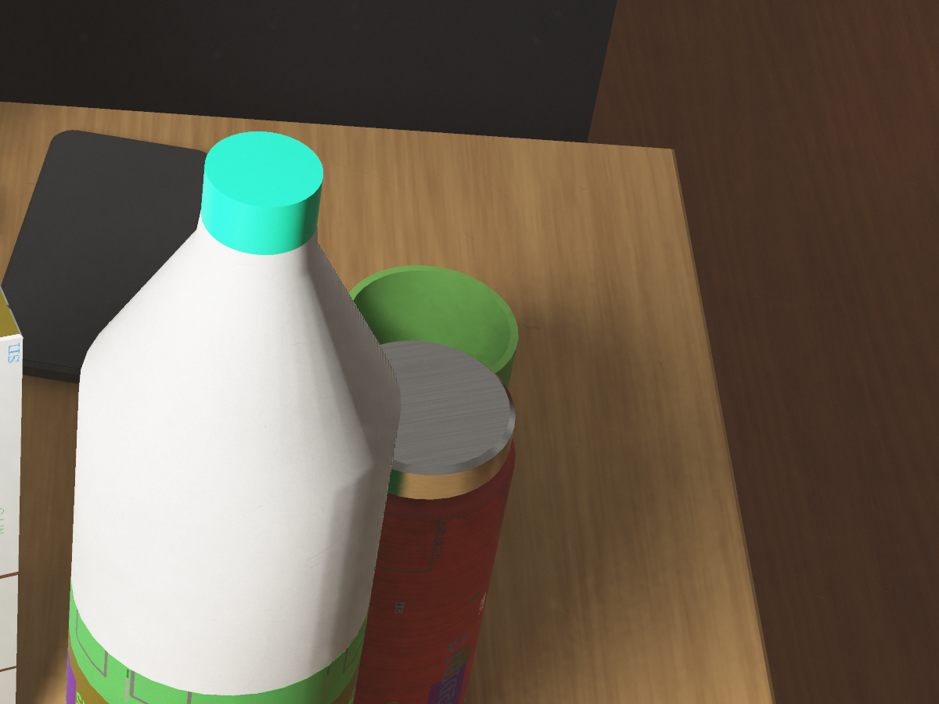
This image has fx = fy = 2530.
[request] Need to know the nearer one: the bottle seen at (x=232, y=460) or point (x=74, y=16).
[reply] the bottle seen at (x=232, y=460)
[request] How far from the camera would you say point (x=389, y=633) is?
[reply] approx. 83.8 centimetres
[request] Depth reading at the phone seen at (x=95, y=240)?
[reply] approx. 106.5 centimetres
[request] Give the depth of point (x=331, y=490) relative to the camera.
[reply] approx. 66.8 centimetres
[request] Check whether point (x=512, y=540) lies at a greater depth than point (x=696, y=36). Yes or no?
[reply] no
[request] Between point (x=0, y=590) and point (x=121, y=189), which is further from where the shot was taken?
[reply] point (x=121, y=189)
